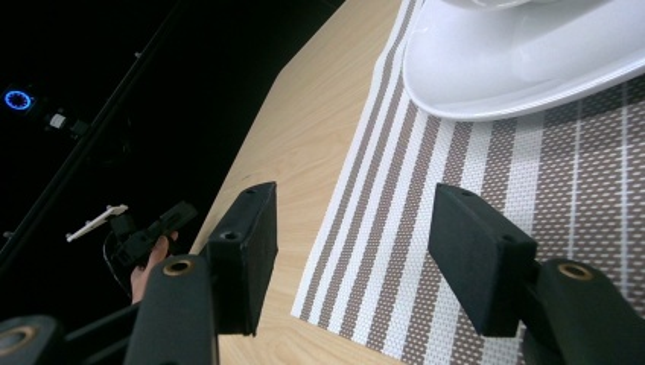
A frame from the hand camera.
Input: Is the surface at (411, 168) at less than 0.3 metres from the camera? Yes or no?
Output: yes
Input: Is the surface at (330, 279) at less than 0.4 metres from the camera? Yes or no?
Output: yes
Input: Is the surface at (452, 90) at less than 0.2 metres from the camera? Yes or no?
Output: yes
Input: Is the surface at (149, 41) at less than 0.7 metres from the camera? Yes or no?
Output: no
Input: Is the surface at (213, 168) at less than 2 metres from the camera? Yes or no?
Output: yes
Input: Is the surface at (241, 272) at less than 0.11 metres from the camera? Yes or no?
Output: yes
